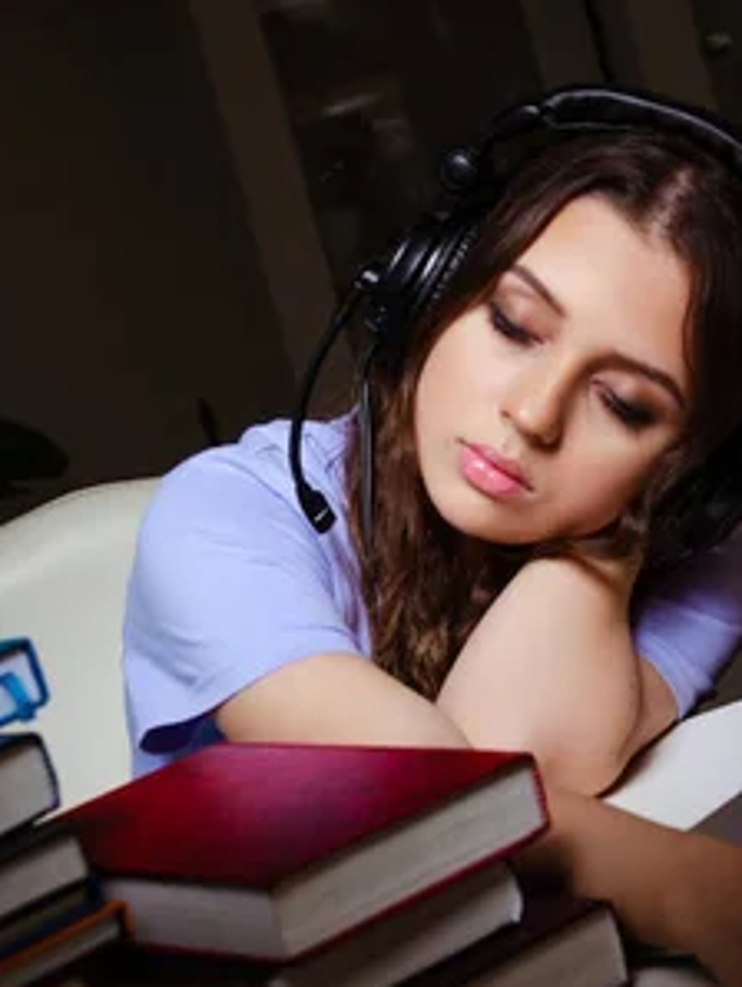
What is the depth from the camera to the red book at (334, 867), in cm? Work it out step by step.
Edge pixels: (129, 938), (527, 757)
Physical span parallel to the image plane: about 16.1 cm
Span in the image = sqrt((527 - 129)^2 + (938 - 757)^2) = 437 px
Focal length: about 2250 px
Depth = focal length * physical span / span in the image = 2250 * 16.1 / 437 = 82.9 cm
